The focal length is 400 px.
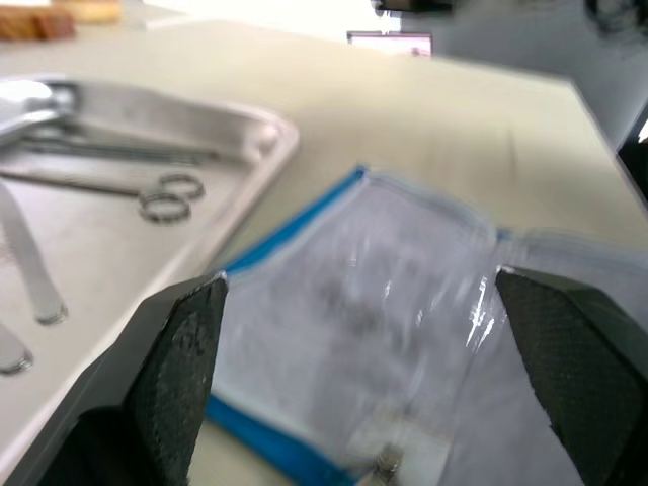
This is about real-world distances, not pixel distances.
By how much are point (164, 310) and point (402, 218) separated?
7.12 inches

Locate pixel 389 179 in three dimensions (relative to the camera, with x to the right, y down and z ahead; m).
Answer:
(0.045, -0.044, 0.280)

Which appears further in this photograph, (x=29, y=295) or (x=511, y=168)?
(x=511, y=168)

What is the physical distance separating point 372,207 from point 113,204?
150mm

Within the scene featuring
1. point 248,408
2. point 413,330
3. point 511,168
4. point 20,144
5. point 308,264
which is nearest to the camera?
point 248,408

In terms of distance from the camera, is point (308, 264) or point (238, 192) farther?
point (238, 192)

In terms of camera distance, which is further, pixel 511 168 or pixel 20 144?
pixel 511 168

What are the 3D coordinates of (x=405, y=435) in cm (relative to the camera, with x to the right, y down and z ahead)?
(2.6, 6.2, 12.6)

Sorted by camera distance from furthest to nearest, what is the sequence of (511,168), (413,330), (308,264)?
(511,168) → (308,264) → (413,330)

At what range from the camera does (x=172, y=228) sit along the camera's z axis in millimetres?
213

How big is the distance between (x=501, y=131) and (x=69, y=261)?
0.388 metres

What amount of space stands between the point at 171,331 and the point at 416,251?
0.159m

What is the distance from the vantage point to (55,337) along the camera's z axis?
0.492 ft

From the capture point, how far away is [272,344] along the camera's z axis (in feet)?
0.493

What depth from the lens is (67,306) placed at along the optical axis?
0.163 metres

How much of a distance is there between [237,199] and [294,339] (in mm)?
102

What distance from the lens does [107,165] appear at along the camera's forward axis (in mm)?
266

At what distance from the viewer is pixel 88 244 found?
19.8 centimetres

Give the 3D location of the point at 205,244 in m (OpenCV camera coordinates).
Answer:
(-0.058, 0.001, 0.192)

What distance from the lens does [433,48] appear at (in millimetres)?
768

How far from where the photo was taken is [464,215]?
9.95 inches

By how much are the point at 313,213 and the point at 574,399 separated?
0.580 feet

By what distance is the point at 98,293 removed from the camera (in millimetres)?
171
